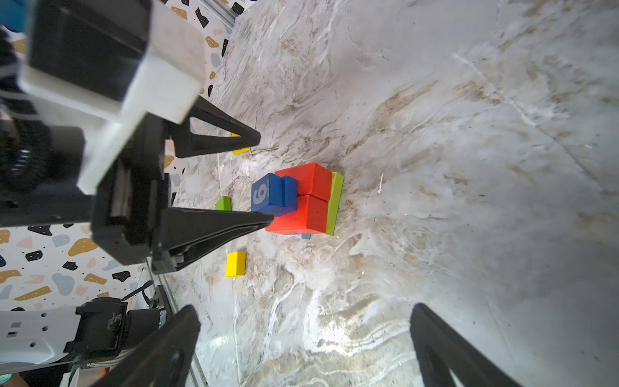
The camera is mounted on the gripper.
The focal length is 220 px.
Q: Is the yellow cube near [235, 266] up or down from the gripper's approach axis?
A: Down.
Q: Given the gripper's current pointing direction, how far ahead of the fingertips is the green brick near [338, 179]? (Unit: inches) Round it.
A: 6 in.
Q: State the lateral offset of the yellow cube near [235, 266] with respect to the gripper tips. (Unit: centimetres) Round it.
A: 9 cm to the left.
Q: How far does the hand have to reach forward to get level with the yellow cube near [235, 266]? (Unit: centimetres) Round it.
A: 17 cm.
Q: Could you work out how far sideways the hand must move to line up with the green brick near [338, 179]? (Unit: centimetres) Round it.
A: 4 cm to the right.
